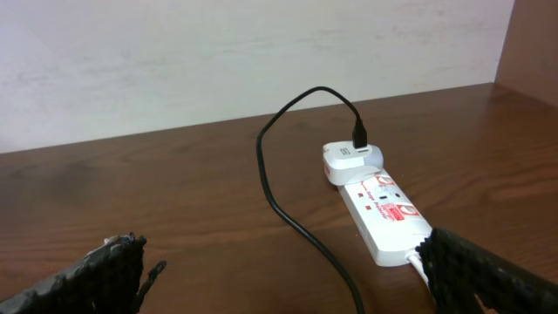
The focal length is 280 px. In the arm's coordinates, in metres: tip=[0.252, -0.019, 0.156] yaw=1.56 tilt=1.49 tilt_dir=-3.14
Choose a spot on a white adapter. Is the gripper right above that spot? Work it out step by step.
White adapter: at (350, 161)
Where the gripper would land: below the picture
Error right in the picture ≈ 0.075 m
Error up in the picture ≈ 0.226 m
Picture right, in the arm's axes = (cos(yaw), sin(yaw)) = (cos(1.56), sin(1.56)) = (0.011, 1.000)
Picture up, in the arm's axes = (-sin(yaw), cos(yaw)) = (-1.000, 0.011)
Move = error right × picture right + error up × picture up = 0.075 × (0.011, 1.000) + 0.226 × (-1.000, 0.011) = (-0.225, 0.077) m
Target = tip + move = (0.252, -0.019) + (-0.225, 0.077) = (0.027, 0.058) m
Length of the move = √((-0.225)² + 0.077²) = 0.238 m
Lined up (within 0.02 m)? 0.238 ≥ 0.02, so no
